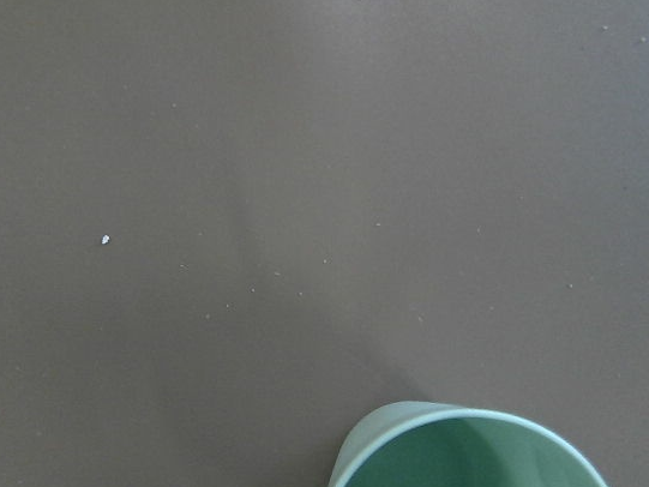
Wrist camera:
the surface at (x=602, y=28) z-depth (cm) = 24.1
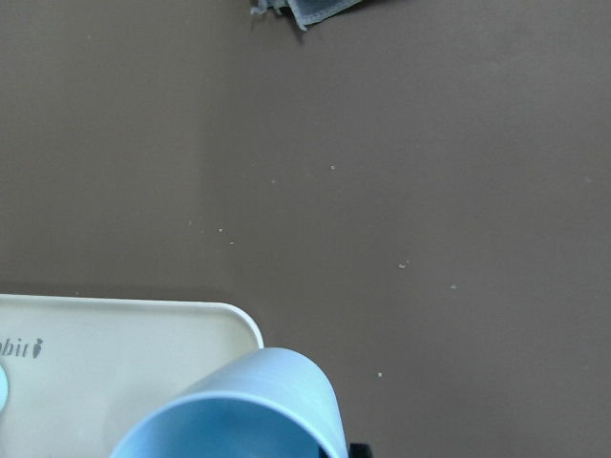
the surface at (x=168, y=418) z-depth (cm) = 18.8
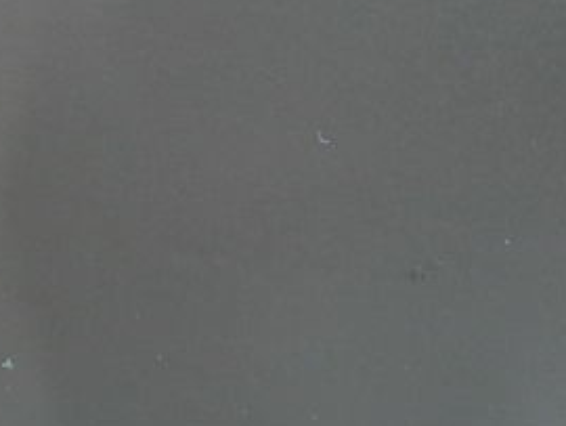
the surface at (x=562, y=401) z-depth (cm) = 25.7
